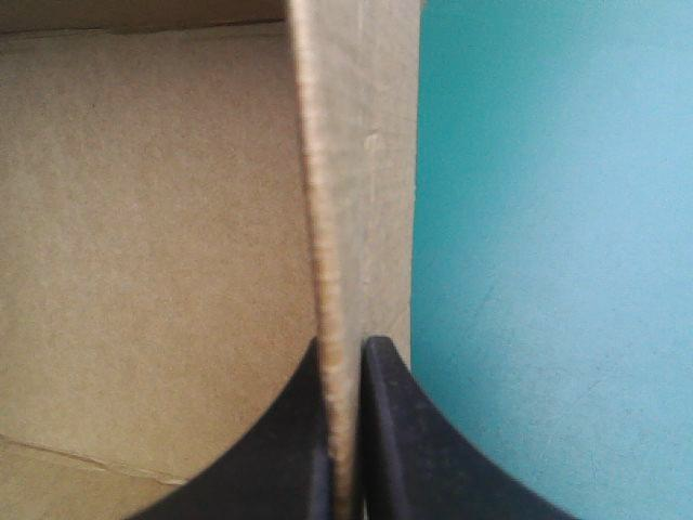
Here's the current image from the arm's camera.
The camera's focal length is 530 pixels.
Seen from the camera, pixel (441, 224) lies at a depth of 16 in.
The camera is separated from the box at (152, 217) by 7 in.
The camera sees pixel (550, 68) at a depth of 17 in.
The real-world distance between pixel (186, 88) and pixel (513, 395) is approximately 11 in.
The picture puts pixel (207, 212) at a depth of 7 in.
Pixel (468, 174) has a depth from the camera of 16 in.
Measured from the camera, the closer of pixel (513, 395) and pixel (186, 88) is pixel (186, 88).
